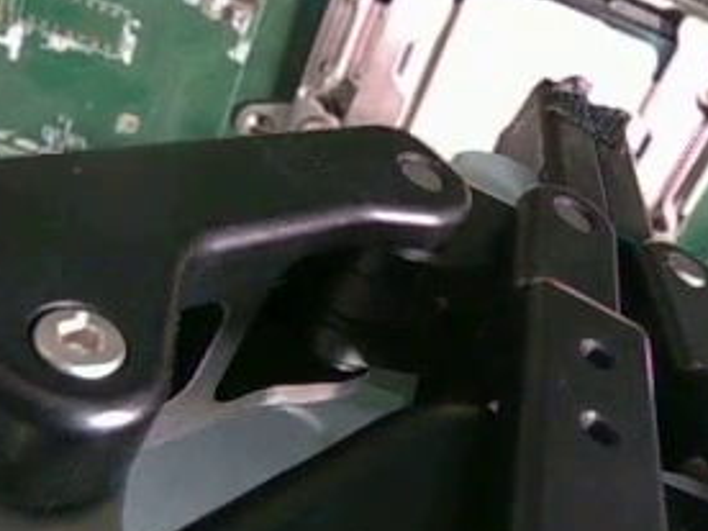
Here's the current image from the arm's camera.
depth of pixel x=442, y=111 - 8 inches
depth of pixel x=150, y=239 - 3 inches
depth of pixel x=452, y=219 - 4 inches
depth of pixel x=516, y=337 - 4 inches
depth of pixel x=465, y=286 - 4 inches
